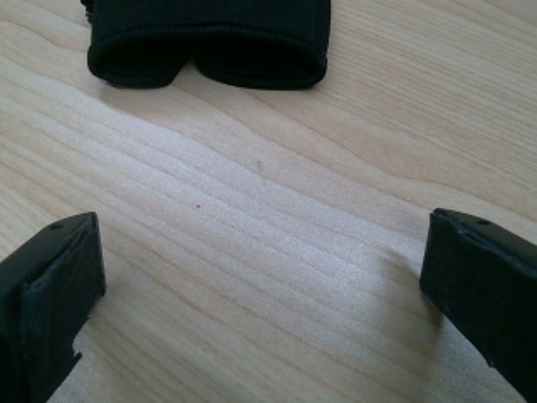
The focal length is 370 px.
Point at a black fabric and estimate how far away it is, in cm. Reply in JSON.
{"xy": [180, 34], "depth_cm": 11.5}
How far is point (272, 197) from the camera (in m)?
0.11
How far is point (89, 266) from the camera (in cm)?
7.9
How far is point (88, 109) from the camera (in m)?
0.13
